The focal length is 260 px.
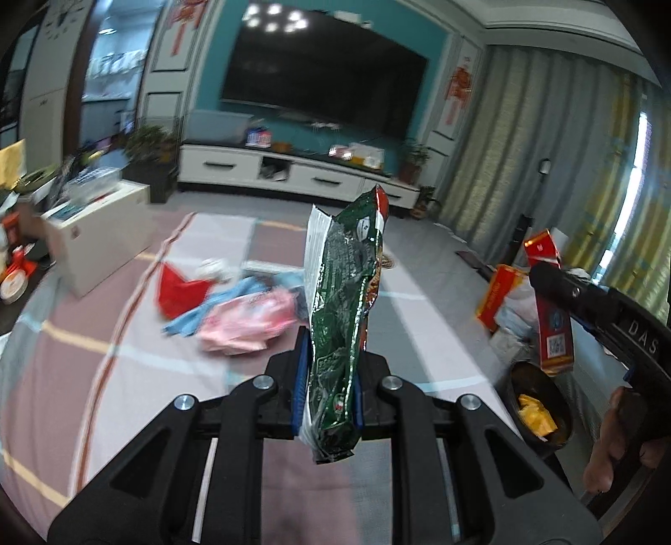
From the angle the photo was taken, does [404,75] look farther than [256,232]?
Yes

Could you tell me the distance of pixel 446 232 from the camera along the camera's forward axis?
2519mm

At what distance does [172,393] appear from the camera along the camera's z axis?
0.703 ft

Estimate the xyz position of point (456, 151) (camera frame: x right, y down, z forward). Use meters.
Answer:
(1.436, -1.315, 2.366)

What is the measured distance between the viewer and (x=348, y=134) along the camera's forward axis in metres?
2.04

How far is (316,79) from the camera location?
65.46 inches

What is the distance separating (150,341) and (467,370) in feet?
1.52

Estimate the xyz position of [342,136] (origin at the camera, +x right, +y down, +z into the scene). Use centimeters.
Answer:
(13.8, -117.8, 204.4)

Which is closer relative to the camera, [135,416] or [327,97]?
[135,416]

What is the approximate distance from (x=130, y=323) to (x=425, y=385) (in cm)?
41.1

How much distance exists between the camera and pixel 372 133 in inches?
81.50

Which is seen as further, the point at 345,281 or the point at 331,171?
the point at 331,171

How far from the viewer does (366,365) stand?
0.09 meters

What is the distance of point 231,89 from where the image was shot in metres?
1.54

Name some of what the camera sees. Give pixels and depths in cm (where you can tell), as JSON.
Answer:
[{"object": "green snack bag", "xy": [344, 301], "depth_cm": 10.2}, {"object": "pack", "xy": [550, 301]}, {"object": "red wrapper", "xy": [180, 293], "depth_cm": 28.8}, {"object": "TV cabinet", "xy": [294, 175], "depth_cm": 187.2}, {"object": "striped tablecloth", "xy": [126, 361], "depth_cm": 21.7}, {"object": "black trash bin", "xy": [541, 407]}]

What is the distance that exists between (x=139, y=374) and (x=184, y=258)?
0.24m

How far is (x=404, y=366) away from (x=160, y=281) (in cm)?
35.6

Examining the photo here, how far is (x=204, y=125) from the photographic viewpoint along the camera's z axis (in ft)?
5.01
